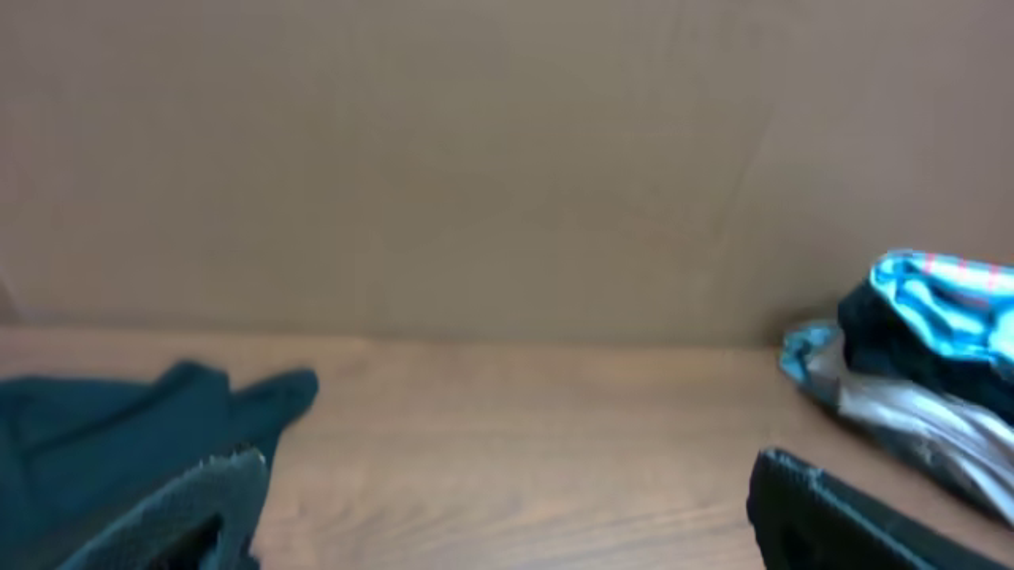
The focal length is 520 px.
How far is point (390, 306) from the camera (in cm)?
62.5
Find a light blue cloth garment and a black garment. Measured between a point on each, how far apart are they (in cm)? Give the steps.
Light blue cloth garment: at (948, 293), depth ≈ 50.0 cm
Black garment: at (100, 436), depth ≈ 45.3 cm
Gap in the image plane ≈ 80.5 cm
Depth gap = 50.0 - 45.3 = 4.7 cm
Total distance = √(gap in the image plane² + depth gap²) = √(80.5² + 4.7²) = 80.6 cm
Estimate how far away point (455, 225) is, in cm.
57.2
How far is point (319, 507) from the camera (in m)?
0.421
